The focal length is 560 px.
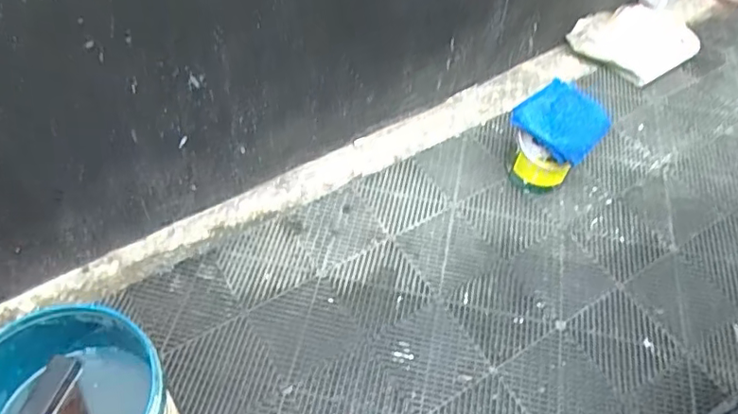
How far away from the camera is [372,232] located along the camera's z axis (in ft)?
4.717

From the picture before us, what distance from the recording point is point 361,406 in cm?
116.6

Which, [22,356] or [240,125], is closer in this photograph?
[22,356]

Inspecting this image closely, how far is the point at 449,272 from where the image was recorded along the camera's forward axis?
136.4 centimetres

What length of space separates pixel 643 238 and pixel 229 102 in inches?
43.35

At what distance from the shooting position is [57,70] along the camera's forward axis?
3.523 ft

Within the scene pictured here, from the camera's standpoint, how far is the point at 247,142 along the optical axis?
1.405 m

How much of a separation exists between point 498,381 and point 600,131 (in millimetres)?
655

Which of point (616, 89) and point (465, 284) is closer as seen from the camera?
point (465, 284)

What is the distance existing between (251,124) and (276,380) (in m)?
0.606

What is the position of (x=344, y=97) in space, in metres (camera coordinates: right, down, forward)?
(-0.065, -0.295, 1.520)

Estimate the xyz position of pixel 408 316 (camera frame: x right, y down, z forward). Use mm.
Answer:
(90, 252, 1298)

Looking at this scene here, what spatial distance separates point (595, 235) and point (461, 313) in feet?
1.462

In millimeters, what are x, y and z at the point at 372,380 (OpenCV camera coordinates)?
(7, 370, 1201)

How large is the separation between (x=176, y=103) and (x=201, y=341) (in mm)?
522

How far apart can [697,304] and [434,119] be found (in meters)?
0.856

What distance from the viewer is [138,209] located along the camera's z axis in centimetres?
131.6

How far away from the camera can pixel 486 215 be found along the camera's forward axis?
4.900ft

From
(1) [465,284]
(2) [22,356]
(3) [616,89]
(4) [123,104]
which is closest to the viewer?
(2) [22,356]

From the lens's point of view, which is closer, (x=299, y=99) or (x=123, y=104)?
(x=123, y=104)

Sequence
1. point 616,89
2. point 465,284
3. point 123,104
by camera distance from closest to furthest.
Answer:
point 123,104
point 465,284
point 616,89

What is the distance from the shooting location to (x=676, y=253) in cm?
145.2

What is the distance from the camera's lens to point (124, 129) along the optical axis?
3.954 feet
